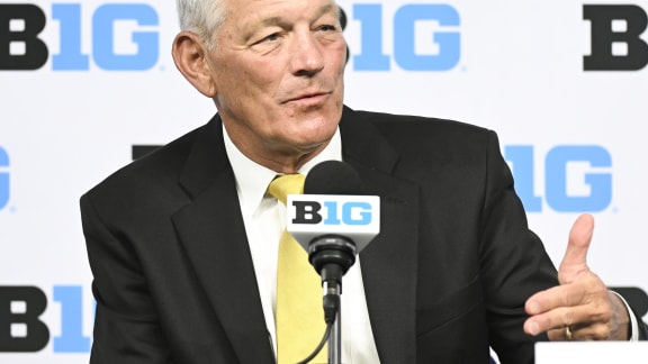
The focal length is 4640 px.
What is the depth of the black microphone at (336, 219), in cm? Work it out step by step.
Edges: (365, 184), (308, 258)
Real size across the line of sight ≈ 9.2 cm
Size in pixels = √((365 - 308)² + (258 - 184)²) = 93 px
Distance from the camera = focal length × real size / size in pixels = 4640 × 9.2 / 93 = 459.0 cm
